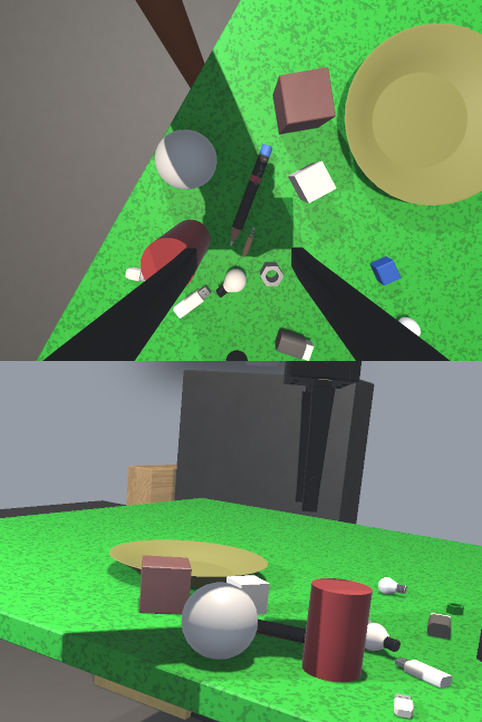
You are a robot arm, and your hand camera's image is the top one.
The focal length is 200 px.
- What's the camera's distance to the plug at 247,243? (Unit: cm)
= 25.5
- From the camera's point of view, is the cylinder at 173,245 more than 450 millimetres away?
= no
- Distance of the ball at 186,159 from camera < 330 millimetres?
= yes
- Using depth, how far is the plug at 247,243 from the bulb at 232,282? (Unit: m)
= 0.050
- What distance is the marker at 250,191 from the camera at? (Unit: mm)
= 246
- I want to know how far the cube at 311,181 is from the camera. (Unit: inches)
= 8.8
